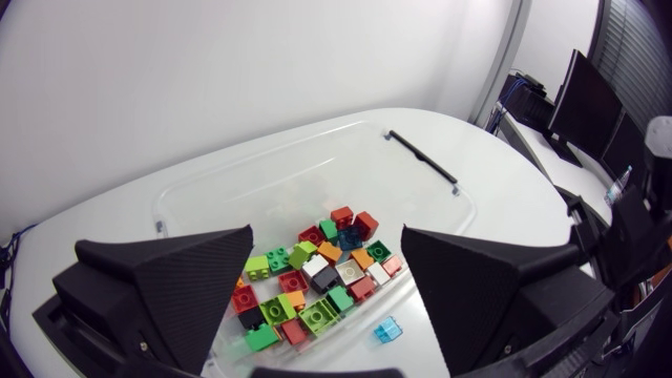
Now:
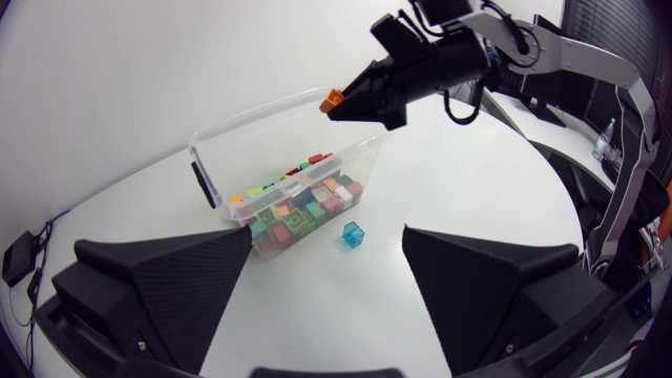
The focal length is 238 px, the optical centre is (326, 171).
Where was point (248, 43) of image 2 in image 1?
[258, 37]
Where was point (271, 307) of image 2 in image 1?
out of view
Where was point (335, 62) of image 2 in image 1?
[363, 73]
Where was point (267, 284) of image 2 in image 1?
out of view
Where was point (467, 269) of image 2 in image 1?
on the gripper
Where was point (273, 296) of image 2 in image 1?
out of view
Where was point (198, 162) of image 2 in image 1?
hidden
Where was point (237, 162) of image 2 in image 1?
[232, 228]
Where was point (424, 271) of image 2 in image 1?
on the gripper
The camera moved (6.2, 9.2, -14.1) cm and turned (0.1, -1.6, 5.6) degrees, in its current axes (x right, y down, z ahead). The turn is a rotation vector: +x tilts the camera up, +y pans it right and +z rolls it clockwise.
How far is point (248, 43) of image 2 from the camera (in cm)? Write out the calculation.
Same point in image 1: (258, 37)
Lens distortion: too large to triangulate
Depth by eye ≈ 54.3 cm
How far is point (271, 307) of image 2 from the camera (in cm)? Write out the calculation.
Same point in image 1: out of view, so can't triangulate
Depth by eye ≈ 31.1 cm
